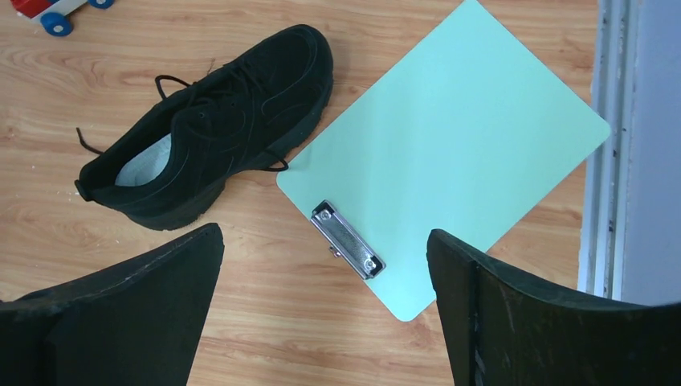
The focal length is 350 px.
### To move the black shoe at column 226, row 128 off the picture by the shortest route, should it be slid left or right? Format: JSON
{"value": "left"}

### Suppose the picture were reflected as in a mirror. Where would the insole sit relative to the gripper, left or right? Format: JSON
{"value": "right"}

### A crop window starts centred on the image; to move it farther from the insole, should it slide left or right? Format: JSON
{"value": "right"}

